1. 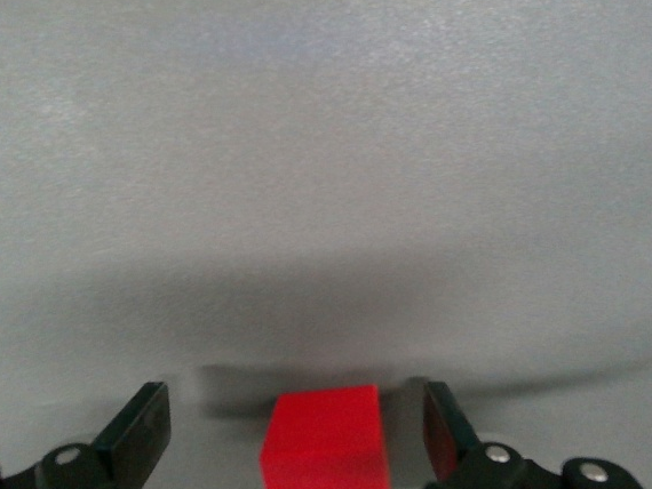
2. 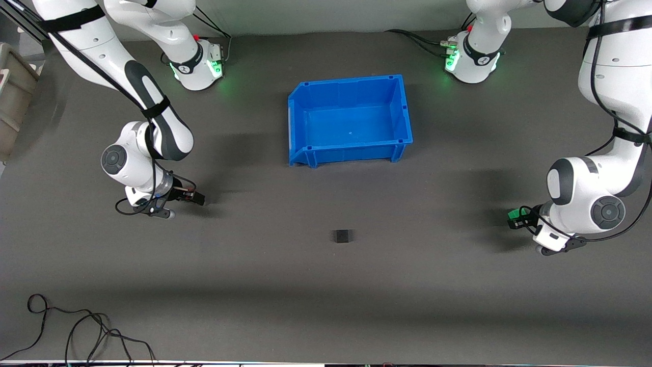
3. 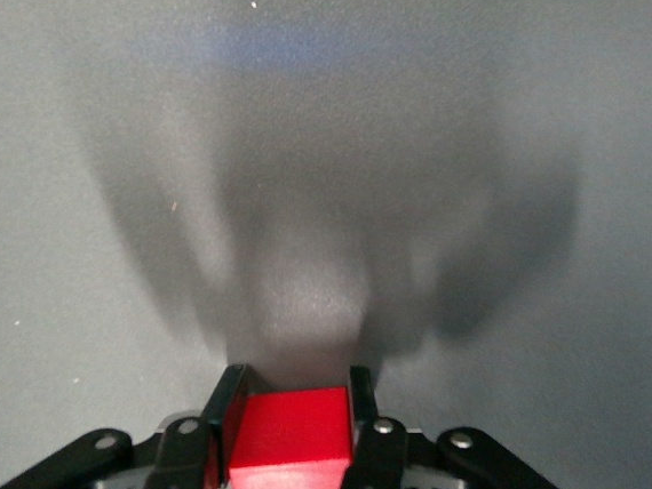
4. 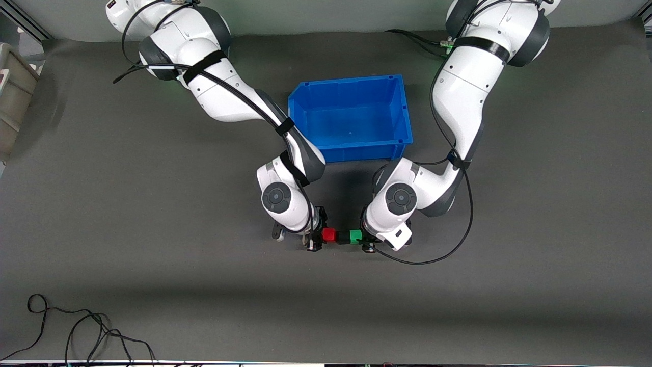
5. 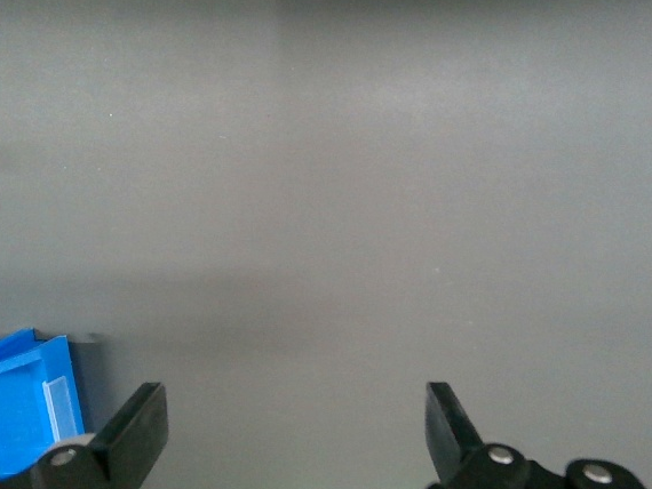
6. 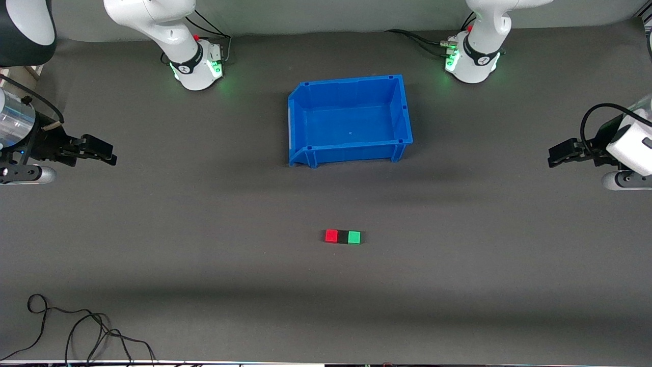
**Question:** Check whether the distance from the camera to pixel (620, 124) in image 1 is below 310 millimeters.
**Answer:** yes

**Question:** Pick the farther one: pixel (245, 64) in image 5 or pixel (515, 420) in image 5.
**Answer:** pixel (515, 420) in image 5

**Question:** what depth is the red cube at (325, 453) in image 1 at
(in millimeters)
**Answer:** 124

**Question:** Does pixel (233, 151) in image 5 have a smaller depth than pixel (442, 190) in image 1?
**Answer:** no

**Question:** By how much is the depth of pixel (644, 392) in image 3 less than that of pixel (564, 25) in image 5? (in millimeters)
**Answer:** 362

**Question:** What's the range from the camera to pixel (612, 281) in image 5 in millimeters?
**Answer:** 579

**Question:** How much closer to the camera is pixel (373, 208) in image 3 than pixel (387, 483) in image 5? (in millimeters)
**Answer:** 516

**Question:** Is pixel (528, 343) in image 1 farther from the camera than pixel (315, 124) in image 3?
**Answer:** yes

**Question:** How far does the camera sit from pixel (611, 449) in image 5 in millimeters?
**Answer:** 631

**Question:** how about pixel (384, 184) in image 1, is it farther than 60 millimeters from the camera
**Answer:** yes

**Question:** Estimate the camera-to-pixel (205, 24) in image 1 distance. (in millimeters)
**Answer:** 134

